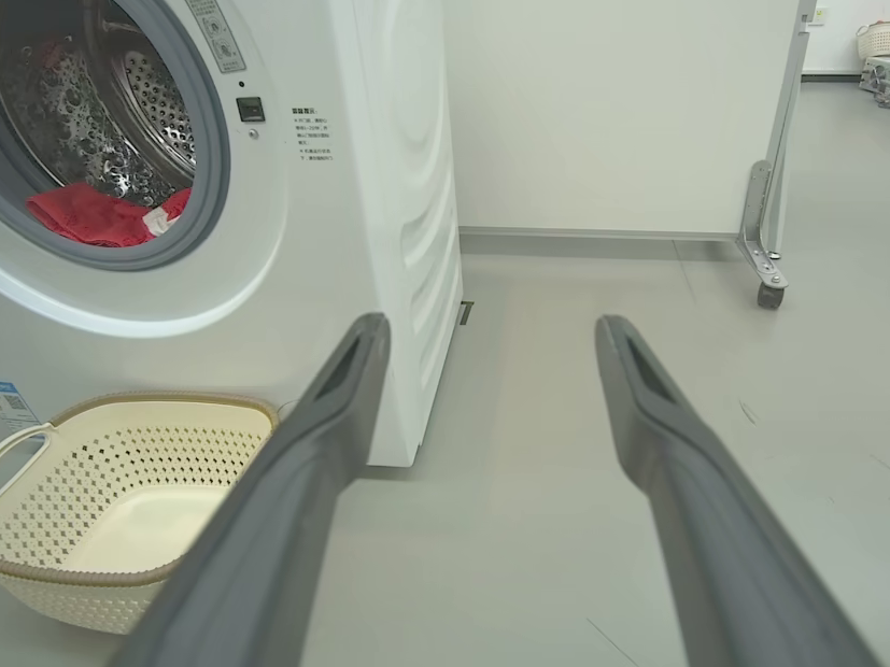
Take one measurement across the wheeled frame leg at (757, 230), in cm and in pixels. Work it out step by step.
Actual span: about 25.6 cm
Edges: (751, 174), (767, 308)
Span in the image = sqrt((767 - 751)^2 + (308 - 174)^2) = 135 px
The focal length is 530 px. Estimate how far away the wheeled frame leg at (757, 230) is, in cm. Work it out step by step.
Distance = focal length * actual span / span in the image = 530 * 25.6 / 135 = 100.5 cm
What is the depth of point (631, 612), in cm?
53.2
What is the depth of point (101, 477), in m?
0.628
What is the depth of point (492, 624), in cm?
52.7
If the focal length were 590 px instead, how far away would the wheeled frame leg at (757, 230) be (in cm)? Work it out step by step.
Distance = focal length * actual span / span in the image = 590 * 25.6 / 135 = 111.9 cm
